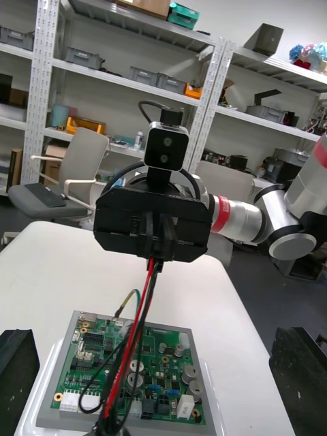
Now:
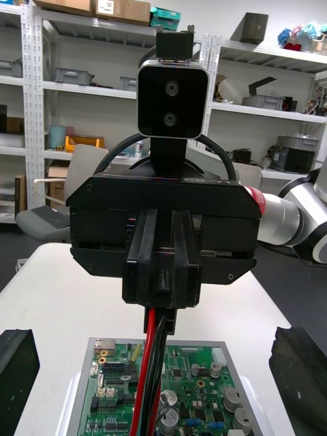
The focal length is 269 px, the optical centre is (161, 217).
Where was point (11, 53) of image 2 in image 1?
[25, 24]
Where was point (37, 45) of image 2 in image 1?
[52, 21]
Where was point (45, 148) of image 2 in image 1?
[46, 126]
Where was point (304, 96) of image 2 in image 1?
[306, 113]
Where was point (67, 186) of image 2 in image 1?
[64, 167]
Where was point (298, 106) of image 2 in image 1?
[298, 122]
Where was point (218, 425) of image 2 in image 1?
[174, 392]
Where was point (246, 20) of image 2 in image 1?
[262, 30]
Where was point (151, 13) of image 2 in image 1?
[170, 8]
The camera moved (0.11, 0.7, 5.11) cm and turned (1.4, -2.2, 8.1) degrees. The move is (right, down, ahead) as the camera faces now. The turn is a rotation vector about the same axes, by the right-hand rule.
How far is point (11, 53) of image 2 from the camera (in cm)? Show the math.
Match in image 1: (25, 24)
Lens distortion: small
With the camera's turn undone = (25, 24) rotated by (-1.4, 2.2, -8.1) degrees = (15, 57)
Shift in x = 15 − 11 = 4 px, too small to triangulate
Estimated depth ≈ 249.6 cm
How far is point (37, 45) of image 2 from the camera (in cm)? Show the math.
Match in image 1: (52, 21)
Lens distortion: small
With the camera's turn undone = (52, 21) rotated by (-1.4, 2.2, -8.1) degrees = (40, 50)
Shift in y = 50 − 45 = 5 px, too small to triangulate
Estimated depth ≈ 226.2 cm
